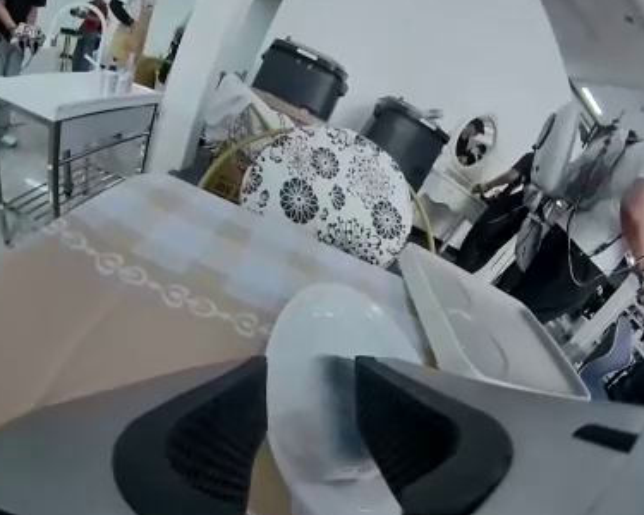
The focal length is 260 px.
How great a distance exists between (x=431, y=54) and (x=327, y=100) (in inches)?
50.74

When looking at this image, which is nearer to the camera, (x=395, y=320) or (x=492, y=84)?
(x=395, y=320)

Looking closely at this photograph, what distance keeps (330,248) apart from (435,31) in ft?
8.580

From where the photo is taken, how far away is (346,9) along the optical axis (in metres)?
1.623

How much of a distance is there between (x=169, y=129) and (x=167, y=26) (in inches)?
111.82

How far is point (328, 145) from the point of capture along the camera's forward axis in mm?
587

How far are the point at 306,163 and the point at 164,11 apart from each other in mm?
4145

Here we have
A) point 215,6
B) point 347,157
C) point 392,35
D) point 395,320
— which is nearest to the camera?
point 395,320

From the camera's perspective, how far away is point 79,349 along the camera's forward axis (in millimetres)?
97

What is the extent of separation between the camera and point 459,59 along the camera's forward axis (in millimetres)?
1834

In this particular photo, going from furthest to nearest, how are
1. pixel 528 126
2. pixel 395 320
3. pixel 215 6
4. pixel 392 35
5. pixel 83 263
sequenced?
pixel 528 126
pixel 392 35
pixel 215 6
pixel 395 320
pixel 83 263

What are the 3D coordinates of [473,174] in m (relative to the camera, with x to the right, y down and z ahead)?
(1.588, -0.846, 2.429)

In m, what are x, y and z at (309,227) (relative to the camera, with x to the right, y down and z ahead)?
(-0.026, -0.066, 0.562)

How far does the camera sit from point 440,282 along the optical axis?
0.333 m

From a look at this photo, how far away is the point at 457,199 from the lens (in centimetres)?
226.9

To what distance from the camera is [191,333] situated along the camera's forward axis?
14.1cm

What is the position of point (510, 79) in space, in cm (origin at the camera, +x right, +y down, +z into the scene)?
(189.7, -170.8, 191.1)

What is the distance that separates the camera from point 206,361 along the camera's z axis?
134 millimetres

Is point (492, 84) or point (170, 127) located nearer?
point (170, 127)

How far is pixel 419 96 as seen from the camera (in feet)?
6.667

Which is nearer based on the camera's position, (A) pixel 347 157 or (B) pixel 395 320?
(B) pixel 395 320

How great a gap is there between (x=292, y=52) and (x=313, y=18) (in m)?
0.896

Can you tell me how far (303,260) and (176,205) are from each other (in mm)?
130
